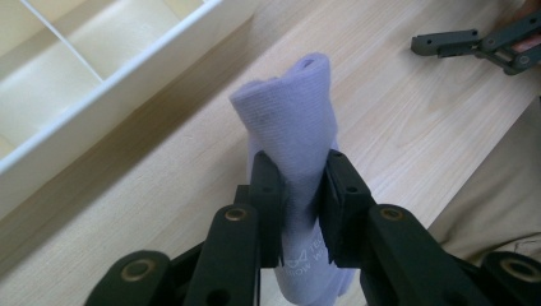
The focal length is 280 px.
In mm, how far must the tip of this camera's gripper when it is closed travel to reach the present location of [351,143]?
103

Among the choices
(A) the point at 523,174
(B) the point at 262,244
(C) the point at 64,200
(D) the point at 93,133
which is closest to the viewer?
(B) the point at 262,244

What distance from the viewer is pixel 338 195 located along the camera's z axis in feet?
0.255

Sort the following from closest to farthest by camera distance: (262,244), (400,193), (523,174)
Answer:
(262,244) → (400,193) → (523,174)

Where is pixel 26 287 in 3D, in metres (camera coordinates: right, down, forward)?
(-0.128, 0.071, 0.145)

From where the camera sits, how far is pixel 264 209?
0.075m

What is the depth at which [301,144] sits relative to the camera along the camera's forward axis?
0.084 metres

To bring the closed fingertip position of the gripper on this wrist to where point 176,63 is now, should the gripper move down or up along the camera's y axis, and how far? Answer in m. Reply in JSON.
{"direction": "up", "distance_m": 0.048}

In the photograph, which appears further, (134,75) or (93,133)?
(93,133)

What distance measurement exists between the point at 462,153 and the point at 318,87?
0.217 metres

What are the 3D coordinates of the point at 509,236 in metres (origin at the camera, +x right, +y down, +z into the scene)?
(0.287, 0.101, 0.327)

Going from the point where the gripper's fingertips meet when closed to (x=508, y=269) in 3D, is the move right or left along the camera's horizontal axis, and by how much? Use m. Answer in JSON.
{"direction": "right", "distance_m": 0.038}

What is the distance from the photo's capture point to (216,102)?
0.174 metres

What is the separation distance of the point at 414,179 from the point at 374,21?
0.416ft

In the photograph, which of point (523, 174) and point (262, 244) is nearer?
point (262, 244)

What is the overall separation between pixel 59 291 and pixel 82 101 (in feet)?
0.411

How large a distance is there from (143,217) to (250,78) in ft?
0.354

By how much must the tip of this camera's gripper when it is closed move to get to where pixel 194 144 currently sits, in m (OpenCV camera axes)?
(-0.057, -0.011, 0.057)

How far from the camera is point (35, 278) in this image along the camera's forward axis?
146 millimetres

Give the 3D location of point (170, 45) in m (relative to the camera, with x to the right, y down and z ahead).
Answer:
(-0.035, -0.038, 0.098)

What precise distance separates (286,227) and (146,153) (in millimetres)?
106

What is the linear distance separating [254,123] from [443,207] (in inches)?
8.51

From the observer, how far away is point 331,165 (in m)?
0.091

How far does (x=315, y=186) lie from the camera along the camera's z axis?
92 millimetres

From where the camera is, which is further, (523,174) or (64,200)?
(523,174)

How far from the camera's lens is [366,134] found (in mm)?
206

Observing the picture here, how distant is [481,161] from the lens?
240 millimetres
